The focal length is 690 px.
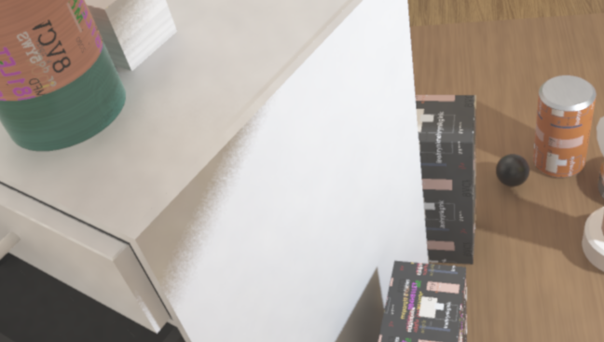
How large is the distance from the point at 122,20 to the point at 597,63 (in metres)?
0.81

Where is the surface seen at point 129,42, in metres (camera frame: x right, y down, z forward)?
(-0.113, -0.085, 0.458)

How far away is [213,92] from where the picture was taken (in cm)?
43.5

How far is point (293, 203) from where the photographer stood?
481 millimetres

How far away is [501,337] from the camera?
74.0cm

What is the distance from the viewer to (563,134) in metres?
0.83

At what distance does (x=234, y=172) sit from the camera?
412 mm

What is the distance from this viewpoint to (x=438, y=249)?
80.5cm

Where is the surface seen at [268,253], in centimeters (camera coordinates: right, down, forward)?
(-2.3, 5.6, 47.3)

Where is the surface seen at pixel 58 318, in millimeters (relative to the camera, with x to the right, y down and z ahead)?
(-188, 114, 539)

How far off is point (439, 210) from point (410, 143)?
15.4 cm

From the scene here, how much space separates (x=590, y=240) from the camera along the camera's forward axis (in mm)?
768

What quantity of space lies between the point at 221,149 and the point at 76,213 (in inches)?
3.38

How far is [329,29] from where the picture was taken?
461 millimetres

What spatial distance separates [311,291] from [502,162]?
0.42m

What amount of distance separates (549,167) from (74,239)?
0.67 m

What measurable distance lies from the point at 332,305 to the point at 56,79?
0.30 m

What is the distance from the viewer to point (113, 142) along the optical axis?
0.42m
